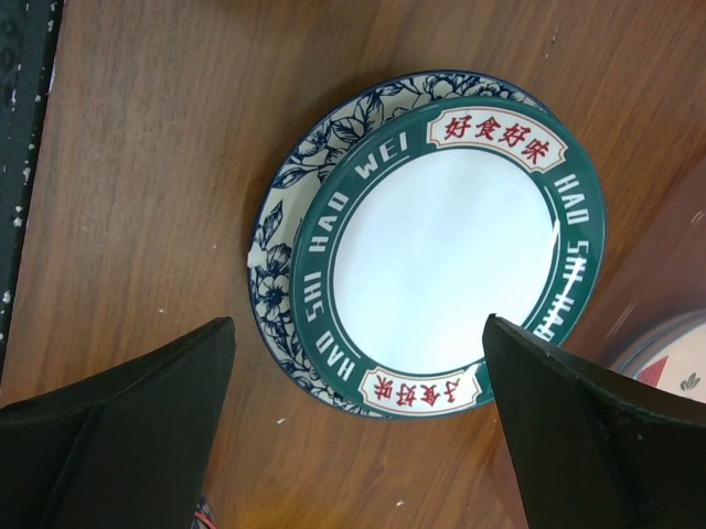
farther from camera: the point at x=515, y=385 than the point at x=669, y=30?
no
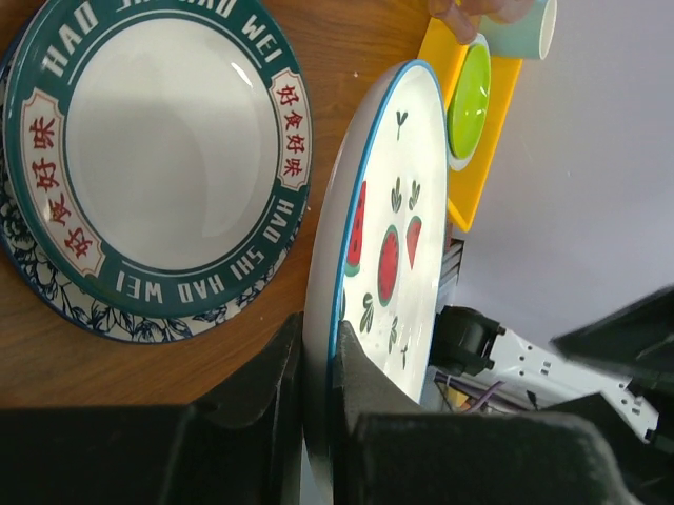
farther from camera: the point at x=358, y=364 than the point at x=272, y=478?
yes
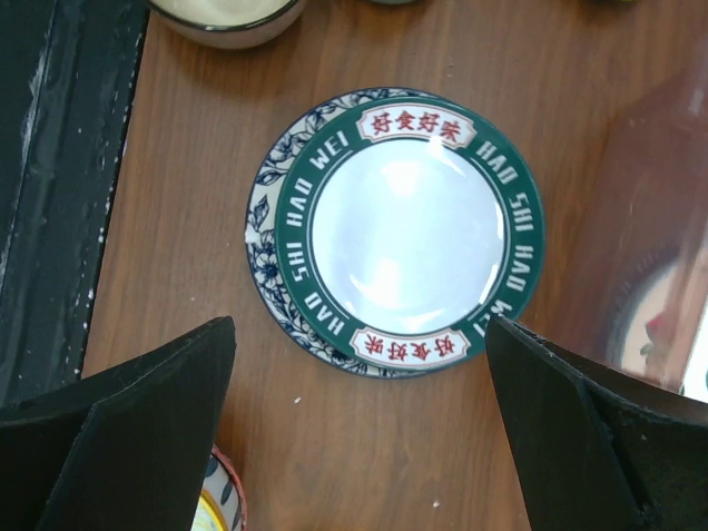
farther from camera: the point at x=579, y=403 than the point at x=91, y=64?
no
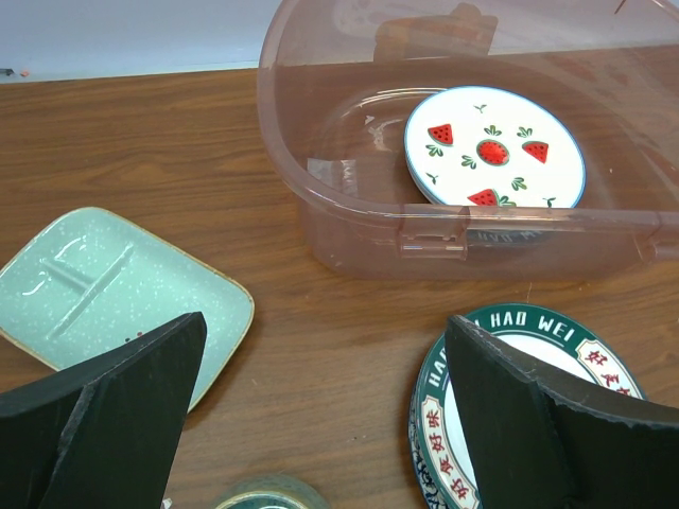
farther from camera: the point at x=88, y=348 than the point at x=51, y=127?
no
